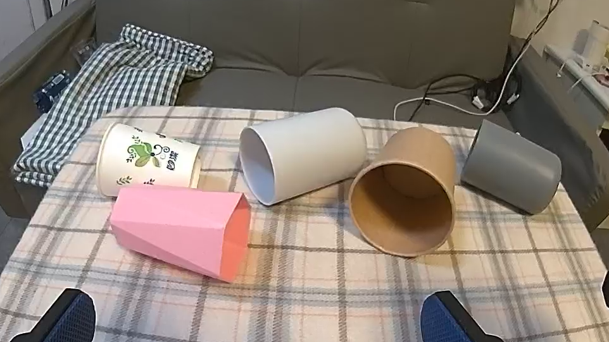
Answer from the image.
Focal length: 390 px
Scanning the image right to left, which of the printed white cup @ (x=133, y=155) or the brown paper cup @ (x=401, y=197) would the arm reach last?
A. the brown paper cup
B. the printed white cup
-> B
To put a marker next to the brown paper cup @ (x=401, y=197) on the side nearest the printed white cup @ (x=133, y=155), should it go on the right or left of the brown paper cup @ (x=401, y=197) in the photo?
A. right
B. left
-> B
